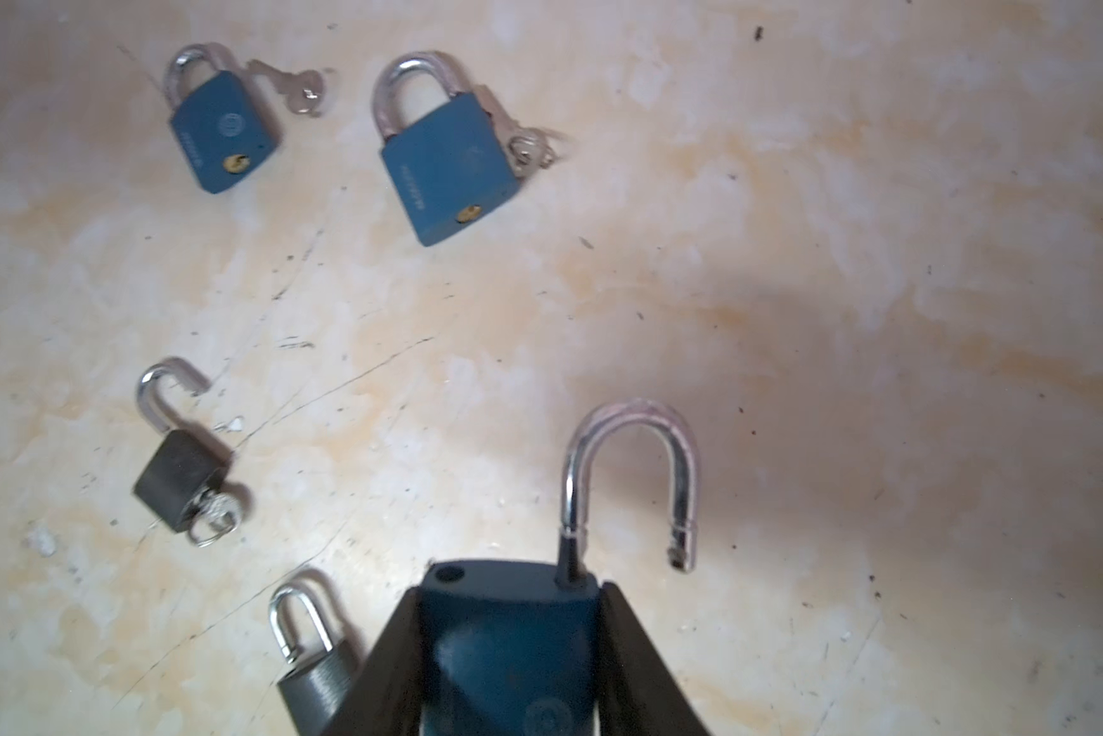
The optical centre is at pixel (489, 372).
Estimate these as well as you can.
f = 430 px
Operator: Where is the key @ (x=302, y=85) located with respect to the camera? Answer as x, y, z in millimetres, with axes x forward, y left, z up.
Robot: [192, 91, 121]
